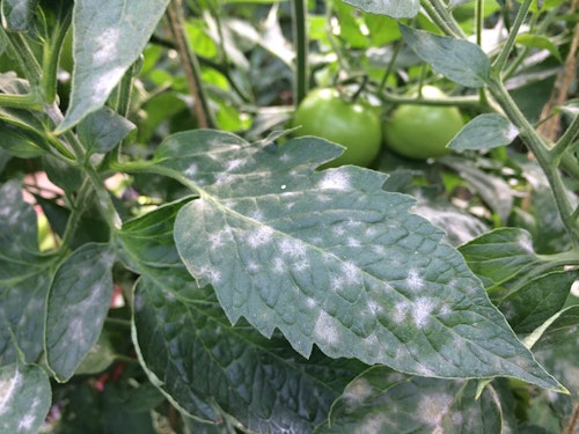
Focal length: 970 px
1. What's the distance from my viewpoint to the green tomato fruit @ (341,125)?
~49.3cm
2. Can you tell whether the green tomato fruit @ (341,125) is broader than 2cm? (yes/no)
Yes
